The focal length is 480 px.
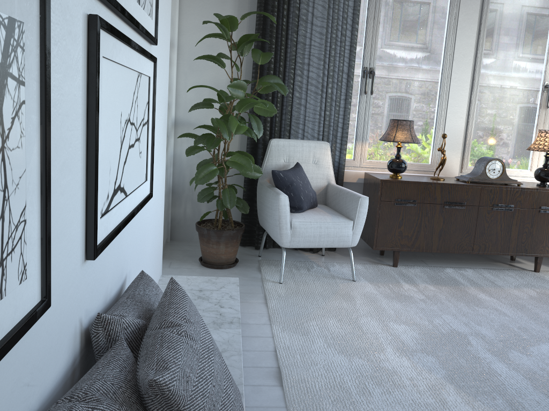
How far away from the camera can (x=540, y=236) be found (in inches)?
129

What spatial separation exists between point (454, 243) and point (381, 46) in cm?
151

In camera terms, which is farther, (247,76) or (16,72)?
(247,76)

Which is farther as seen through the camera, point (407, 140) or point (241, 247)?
point (241, 247)

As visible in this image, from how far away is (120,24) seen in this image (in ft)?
4.12

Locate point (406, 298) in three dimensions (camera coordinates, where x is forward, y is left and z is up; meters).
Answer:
(2.68, -0.74, -0.63)

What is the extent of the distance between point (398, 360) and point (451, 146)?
213 centimetres

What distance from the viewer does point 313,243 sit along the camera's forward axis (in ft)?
9.24

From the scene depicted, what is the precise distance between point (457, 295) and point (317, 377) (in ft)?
4.48

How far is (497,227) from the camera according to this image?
3.24 m

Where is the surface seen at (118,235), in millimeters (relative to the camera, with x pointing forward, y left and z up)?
(1359, 447, -141)

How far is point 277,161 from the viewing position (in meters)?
3.21

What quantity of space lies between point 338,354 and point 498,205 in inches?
72.4

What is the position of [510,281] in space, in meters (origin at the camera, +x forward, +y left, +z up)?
(3.14, -1.56, -0.63)

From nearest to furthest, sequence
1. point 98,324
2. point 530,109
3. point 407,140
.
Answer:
point 98,324
point 407,140
point 530,109

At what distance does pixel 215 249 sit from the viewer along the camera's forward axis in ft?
9.67

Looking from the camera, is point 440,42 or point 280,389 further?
point 440,42

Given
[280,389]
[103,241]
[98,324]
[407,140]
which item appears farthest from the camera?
[407,140]

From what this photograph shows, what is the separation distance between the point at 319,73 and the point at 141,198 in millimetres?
2043

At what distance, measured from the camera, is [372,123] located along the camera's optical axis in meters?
3.58

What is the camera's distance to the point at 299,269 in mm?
3070

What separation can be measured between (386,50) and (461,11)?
62 centimetres

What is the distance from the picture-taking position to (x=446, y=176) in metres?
3.67
